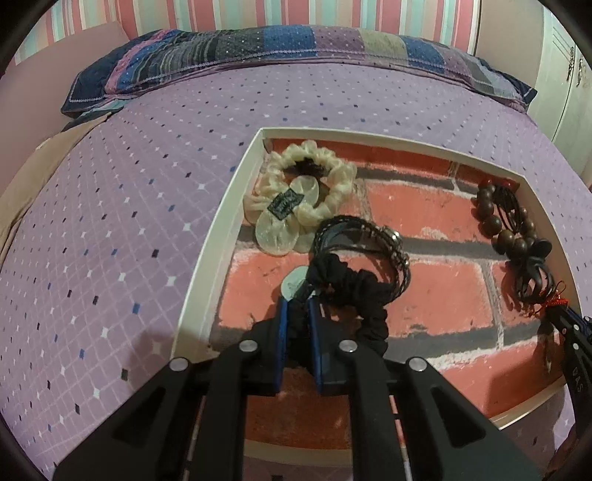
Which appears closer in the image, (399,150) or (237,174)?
(237,174)

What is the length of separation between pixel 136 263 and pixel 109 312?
4.9cm

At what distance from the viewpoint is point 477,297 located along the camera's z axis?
130 millimetres

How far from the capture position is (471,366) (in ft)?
0.33

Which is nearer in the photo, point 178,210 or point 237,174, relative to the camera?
point 237,174

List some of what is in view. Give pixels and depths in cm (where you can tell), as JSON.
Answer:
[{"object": "black braided bracelet", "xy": [370, 231]}, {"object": "shallow white-rimmed tray", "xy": [207, 266], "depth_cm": 12.4}, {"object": "cream scrunchie", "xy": [313, 177], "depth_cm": 16.1}, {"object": "black scrunchie", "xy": [351, 284], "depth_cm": 11.5}]

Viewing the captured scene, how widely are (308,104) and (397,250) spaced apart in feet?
0.94

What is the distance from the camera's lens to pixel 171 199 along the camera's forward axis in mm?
201

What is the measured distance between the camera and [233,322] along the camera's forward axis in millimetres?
131

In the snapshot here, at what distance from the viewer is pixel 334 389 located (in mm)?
62

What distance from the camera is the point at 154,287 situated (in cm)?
14.6

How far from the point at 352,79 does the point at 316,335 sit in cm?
55.9

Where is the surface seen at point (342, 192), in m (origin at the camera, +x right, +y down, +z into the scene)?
(0.029, -0.032, 0.140)

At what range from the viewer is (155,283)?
14.8 centimetres

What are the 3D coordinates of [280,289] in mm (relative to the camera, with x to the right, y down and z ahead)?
(-10, 28, 135)

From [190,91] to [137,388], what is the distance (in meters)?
0.62

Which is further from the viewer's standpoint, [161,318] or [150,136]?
[150,136]

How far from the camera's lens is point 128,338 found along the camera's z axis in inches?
4.73
